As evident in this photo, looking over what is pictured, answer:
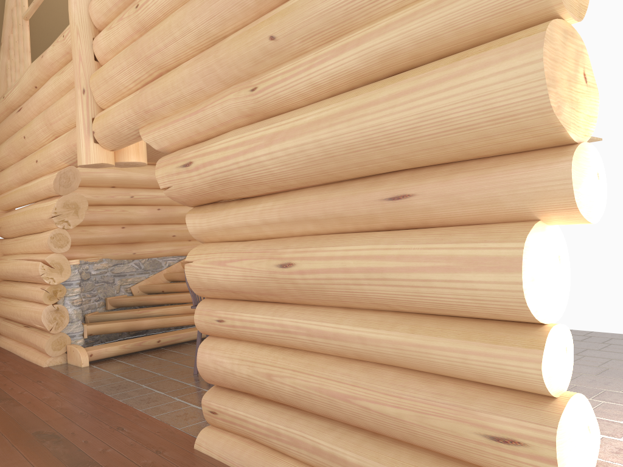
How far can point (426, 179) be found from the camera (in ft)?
9.03

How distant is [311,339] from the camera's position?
331 cm

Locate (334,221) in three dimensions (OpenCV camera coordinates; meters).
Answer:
(0.14, -0.07, 3.28)

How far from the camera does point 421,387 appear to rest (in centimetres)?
272

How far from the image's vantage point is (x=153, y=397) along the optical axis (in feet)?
19.1

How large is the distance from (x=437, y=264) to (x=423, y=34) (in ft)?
3.69

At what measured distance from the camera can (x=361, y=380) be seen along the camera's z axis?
3.01 meters

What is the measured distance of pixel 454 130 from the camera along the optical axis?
2.47 m

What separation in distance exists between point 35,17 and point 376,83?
904cm

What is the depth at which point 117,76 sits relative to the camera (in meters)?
5.46

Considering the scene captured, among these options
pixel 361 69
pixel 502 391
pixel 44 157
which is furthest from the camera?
pixel 44 157

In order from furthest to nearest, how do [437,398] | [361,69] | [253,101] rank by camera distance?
[253,101], [361,69], [437,398]

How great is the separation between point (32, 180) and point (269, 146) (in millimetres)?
6263

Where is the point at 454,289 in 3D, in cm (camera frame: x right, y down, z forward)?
(66, 26, 249)

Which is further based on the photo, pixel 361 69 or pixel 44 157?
pixel 44 157

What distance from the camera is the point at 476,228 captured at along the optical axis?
2544mm

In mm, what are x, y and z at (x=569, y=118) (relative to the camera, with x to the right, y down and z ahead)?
(1065, -475, 2225)

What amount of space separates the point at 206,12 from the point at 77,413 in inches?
159

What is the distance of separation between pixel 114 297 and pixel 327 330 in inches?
291

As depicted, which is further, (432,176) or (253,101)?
(253,101)

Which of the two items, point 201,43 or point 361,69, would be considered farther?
point 201,43

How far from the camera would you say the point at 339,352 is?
318 centimetres

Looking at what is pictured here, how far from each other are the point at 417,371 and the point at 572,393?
0.77 m
